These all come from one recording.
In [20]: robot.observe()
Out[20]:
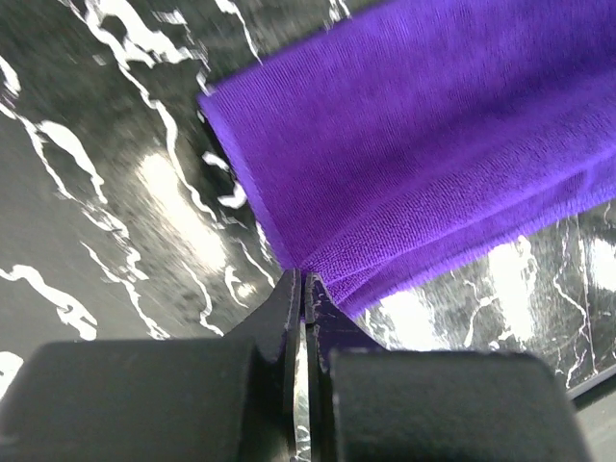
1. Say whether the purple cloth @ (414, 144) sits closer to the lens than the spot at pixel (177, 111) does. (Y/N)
N.
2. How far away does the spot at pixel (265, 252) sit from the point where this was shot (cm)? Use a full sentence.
In camera coordinates, the spot at pixel (265, 252) has a depth of 21.1 centimeters.
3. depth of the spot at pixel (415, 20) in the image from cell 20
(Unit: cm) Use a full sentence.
The camera is separated from the spot at pixel (415, 20) in the image from cell 20 by 17.8 centimeters.
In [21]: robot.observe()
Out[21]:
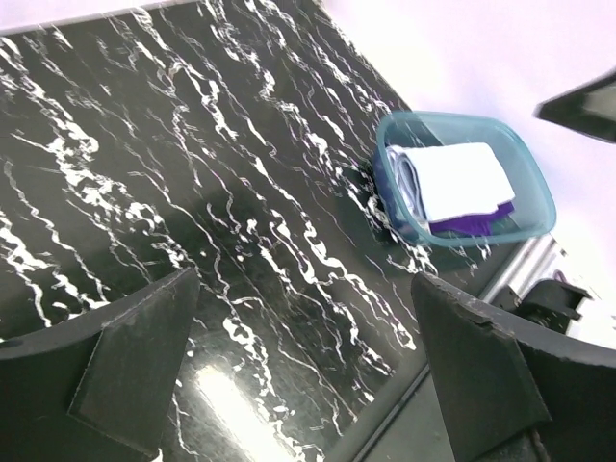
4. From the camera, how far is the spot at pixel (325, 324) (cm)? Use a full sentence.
From the viewpoint of this photo, the spot at pixel (325, 324) is 51.5 centimeters away.
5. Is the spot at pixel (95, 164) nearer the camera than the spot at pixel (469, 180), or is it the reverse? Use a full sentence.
Between the spot at pixel (95, 164) and the spot at pixel (469, 180), the lens is nearest to the spot at pixel (95, 164).
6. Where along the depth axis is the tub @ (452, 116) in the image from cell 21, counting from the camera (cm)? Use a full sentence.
From the lens, the tub @ (452, 116) in the image from cell 21 is about 73.4 centimeters away.
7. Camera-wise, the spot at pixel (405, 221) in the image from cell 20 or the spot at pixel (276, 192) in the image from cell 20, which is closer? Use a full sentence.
Checking the spot at pixel (405, 221) in the image from cell 20 against the spot at pixel (276, 192) in the image from cell 20, the one with less depth is the spot at pixel (405, 221) in the image from cell 20.
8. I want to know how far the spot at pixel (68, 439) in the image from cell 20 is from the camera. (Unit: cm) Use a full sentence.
The depth of the spot at pixel (68, 439) in the image from cell 20 is 3.0 centimeters.
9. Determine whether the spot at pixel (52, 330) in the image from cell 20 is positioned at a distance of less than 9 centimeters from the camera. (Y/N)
N.
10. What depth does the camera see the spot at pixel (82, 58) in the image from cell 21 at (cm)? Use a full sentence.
The estimated depth of the spot at pixel (82, 58) in the image from cell 21 from the camera is 54.0 centimeters.
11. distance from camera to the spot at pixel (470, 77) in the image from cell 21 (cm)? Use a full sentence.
In camera coordinates, the spot at pixel (470, 77) in the image from cell 21 has a depth of 74.7 centimeters.
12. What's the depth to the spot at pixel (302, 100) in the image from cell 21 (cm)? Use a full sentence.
The distance from the camera to the spot at pixel (302, 100) in the image from cell 21 is 67.4 centimeters.
